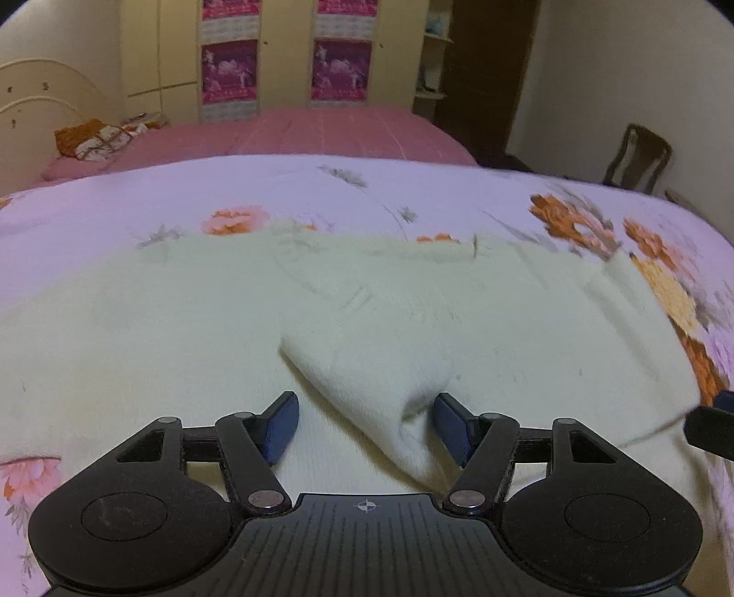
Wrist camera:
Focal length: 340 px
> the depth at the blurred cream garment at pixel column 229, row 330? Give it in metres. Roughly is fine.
0.19
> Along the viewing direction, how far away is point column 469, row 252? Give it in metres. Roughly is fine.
0.26
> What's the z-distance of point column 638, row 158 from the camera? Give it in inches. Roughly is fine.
60
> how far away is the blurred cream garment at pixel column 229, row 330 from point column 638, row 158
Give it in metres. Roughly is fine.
2.52
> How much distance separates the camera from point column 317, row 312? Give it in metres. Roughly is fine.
0.20
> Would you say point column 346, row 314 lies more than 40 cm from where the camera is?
no
